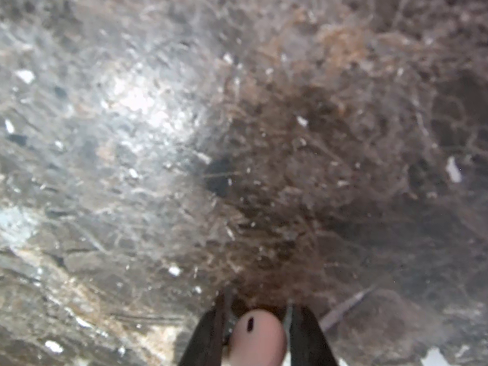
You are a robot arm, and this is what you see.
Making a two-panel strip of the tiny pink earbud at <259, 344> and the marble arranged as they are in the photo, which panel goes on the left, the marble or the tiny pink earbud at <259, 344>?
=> the tiny pink earbud
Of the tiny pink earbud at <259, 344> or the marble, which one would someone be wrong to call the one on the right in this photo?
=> the tiny pink earbud
